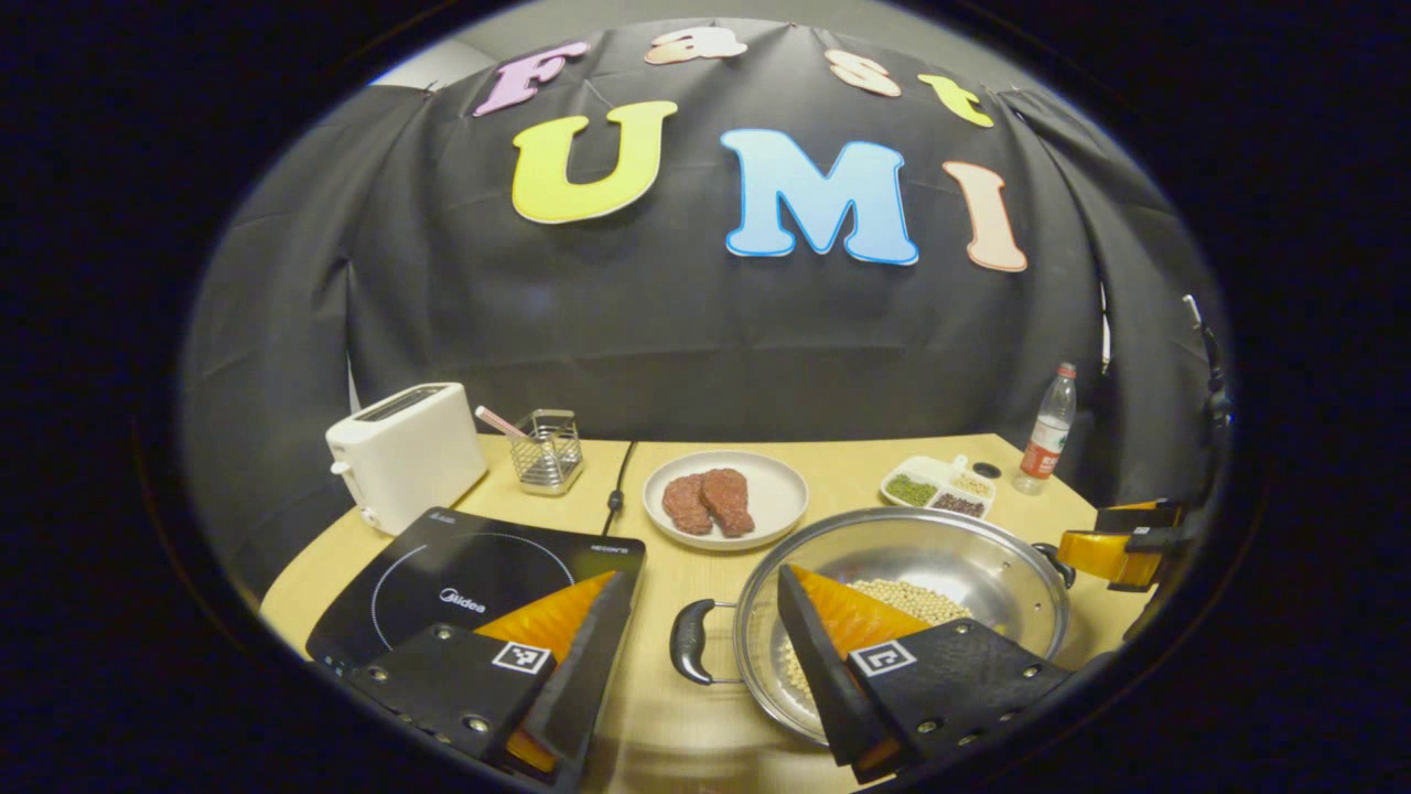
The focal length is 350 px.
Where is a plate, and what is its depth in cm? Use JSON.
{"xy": [776, 483], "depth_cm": 48.9}
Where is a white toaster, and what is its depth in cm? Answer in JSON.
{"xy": [409, 459], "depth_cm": 32.5}
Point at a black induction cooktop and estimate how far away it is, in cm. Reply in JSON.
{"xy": [467, 566], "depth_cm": 24.7}
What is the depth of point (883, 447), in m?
0.616
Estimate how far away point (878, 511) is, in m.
0.297
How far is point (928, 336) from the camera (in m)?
0.619
